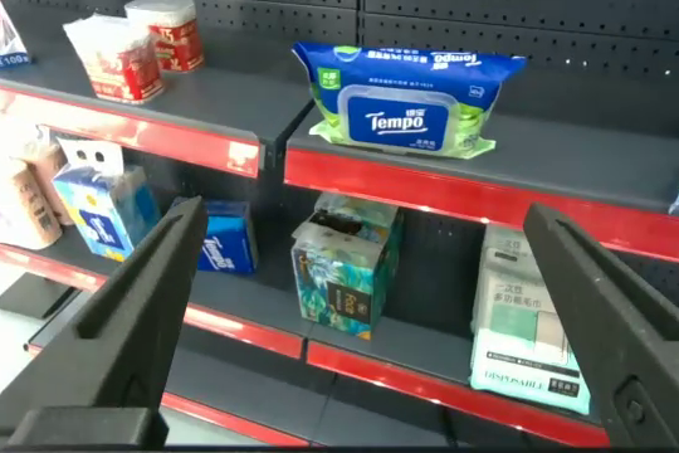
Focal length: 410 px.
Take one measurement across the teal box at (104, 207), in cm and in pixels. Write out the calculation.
Physical size ≈ 15.1 cm
Edges: (75, 223), (146, 185)
Apparent size = √((146 - 75)² + (223 - 185)²) = 81 px
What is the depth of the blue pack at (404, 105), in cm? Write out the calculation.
Physical size ≈ 9.3 cm
Edges: (400, 151), (409, 49)
Apparent size = √((409 - 400)² + (151 - 49)²) = 102 px
Distance = focal length × physical size / apparent size = 410 × 9.3 / 102 = 37.4 cm
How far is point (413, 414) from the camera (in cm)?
90.7
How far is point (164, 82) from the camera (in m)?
0.521
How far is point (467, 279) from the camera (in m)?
0.773
